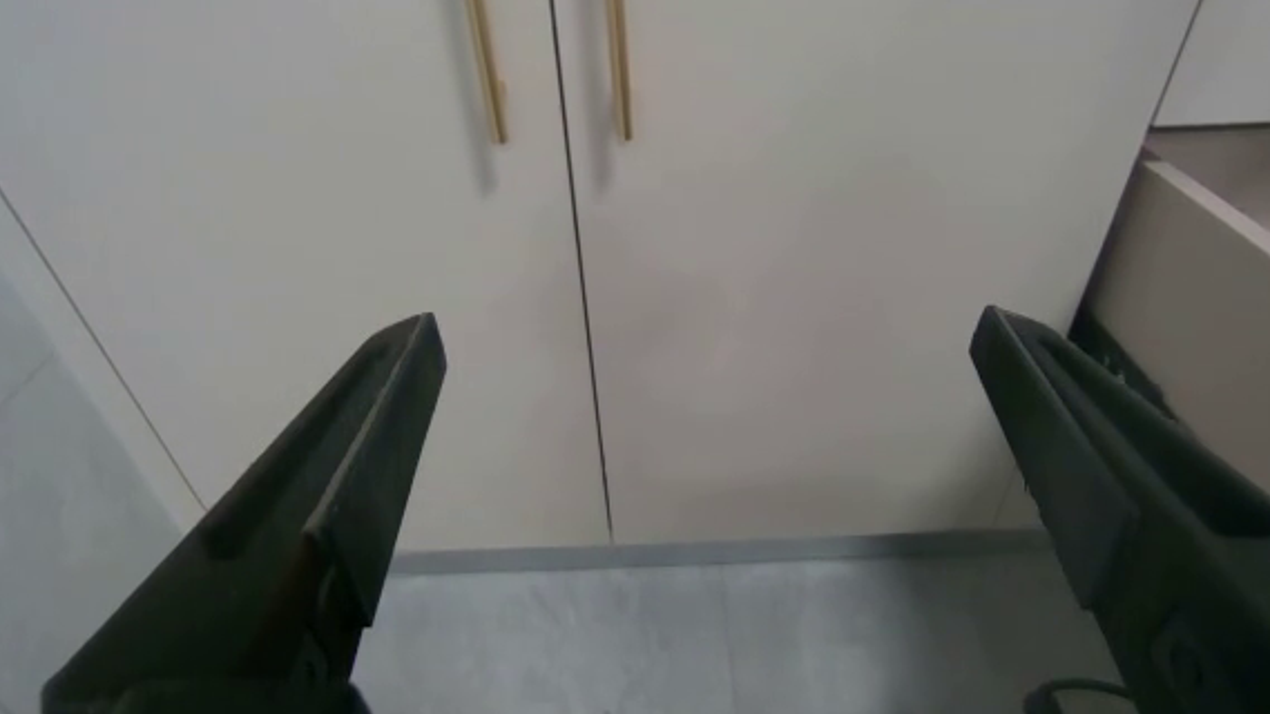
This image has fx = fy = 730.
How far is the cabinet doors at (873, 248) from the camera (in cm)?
56.3
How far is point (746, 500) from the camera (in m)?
0.718
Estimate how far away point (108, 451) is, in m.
0.605
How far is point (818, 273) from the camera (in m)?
0.555
